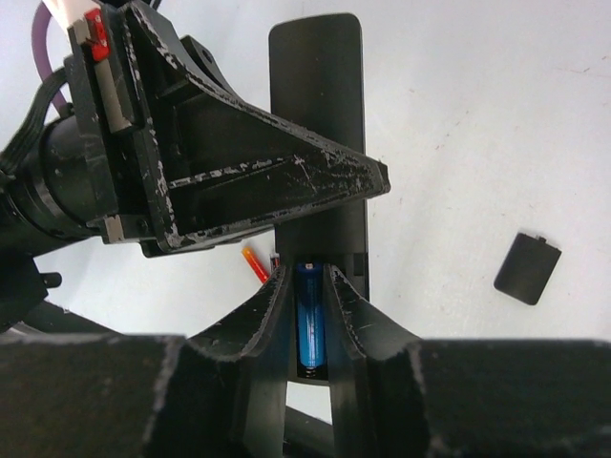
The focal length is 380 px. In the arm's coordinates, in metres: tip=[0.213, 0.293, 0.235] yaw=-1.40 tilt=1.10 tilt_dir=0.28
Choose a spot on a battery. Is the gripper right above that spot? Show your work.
Battery: at (308, 276)
Where the gripper would land: (306, 274)
Error right in the image: about 0.003 m
Error up in the image: about -0.001 m
Image right, in the arm's axes = (cos(yaw), sin(yaw)) = (cos(-1.40), sin(-1.40)) = (0.170, -0.985)
Image up, in the arm's axes = (-sin(yaw), cos(yaw)) = (0.985, 0.170)
Move = error right * image right + error up * image up = 0.003 * (0.170, -0.985) + (-0.001) * (0.985, 0.170) = (0.000, -0.003) m
Target = tip + move = (0.213, 0.293) + (0.000, -0.003) = (0.213, 0.290) m
Distance to move = sqrt(0.000^2 + (-0.003)^2) = 0.003 m
Lined up (within 0.02 m)? 0.003 < 0.02, so yes
